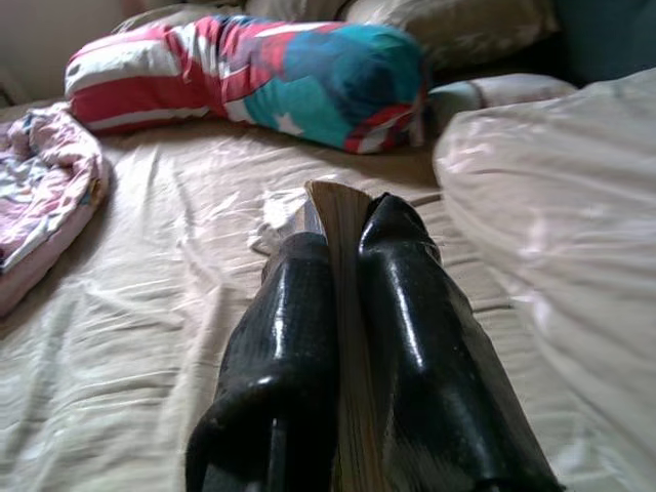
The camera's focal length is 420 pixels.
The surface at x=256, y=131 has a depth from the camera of 0.868 m.
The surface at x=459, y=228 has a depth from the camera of 0.543 m.
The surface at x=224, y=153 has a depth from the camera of 0.827 m.
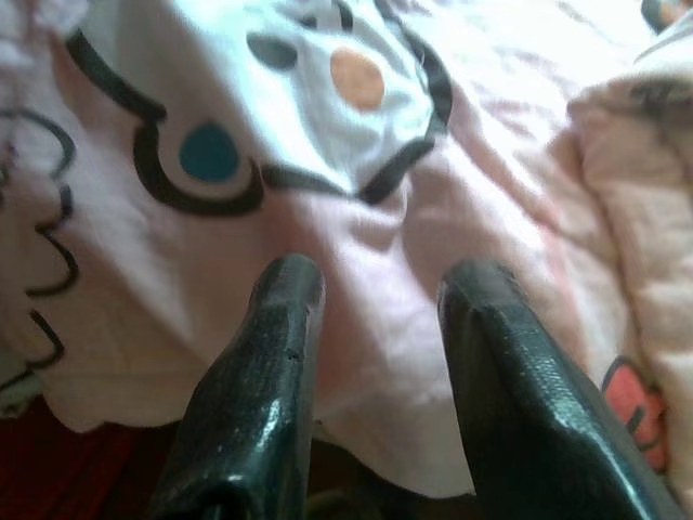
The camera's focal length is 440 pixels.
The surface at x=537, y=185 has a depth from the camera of 0.197 m.
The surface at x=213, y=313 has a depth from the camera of 0.178 m.
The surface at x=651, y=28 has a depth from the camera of 0.269 m.
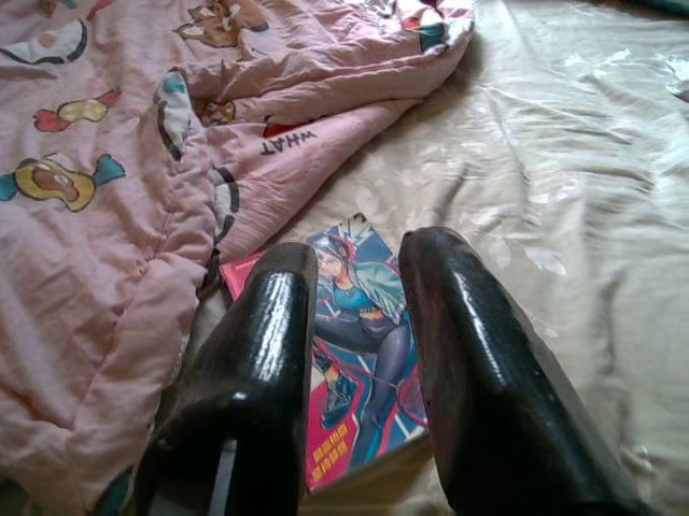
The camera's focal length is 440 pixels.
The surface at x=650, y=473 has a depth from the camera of 0.284 m.
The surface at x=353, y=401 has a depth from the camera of 0.306 m.
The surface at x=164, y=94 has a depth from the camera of 0.464 m.
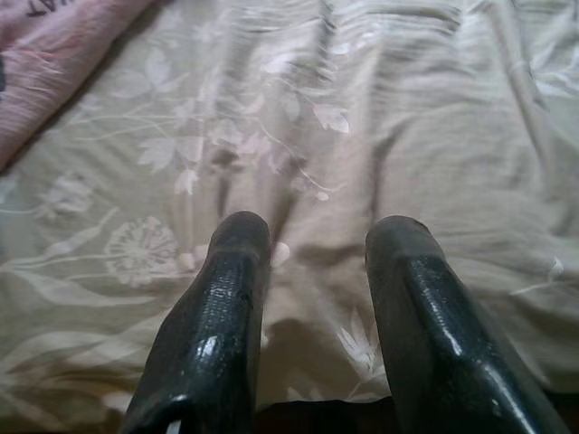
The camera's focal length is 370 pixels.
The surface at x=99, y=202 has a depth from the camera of 0.307 m.
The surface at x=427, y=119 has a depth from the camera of 0.344 m.
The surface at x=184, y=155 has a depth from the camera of 0.326 m.
